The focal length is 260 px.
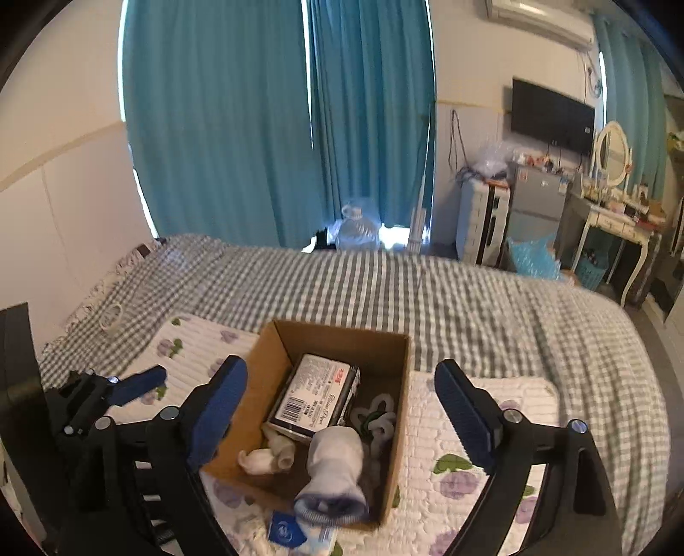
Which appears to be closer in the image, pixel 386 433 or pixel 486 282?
pixel 386 433

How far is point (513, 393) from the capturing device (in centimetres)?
30.7

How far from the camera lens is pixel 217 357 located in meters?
0.412

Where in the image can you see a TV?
[552, 114]

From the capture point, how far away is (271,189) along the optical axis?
150.3cm

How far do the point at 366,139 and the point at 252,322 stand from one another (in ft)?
6.109

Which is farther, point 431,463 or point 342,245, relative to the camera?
point 342,245

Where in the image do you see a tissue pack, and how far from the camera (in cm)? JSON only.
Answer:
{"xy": [313, 398], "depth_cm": 29.9}

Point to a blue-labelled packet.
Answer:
[284, 528]

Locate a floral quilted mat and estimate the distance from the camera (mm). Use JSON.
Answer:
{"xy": [432, 436], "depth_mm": 289}

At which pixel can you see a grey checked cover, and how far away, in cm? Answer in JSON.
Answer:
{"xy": [470, 308], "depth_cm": 43.6}

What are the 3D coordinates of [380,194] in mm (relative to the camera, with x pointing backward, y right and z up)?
(-2053, 319, 761)

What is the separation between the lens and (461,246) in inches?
66.26

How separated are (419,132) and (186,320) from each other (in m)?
1.946

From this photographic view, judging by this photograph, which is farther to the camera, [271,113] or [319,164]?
[319,164]

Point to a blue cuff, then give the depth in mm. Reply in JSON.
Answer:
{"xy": [334, 478], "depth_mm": 175}

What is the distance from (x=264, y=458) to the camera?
0.257m

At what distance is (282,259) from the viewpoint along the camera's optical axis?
2.042 ft

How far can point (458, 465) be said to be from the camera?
24.9 cm

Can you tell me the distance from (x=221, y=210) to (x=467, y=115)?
5.627 feet

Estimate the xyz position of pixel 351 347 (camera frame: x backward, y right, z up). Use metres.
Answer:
(-0.331, 0.013, -0.076)

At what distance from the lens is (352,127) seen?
179.2 cm

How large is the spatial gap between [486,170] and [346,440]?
1656 mm
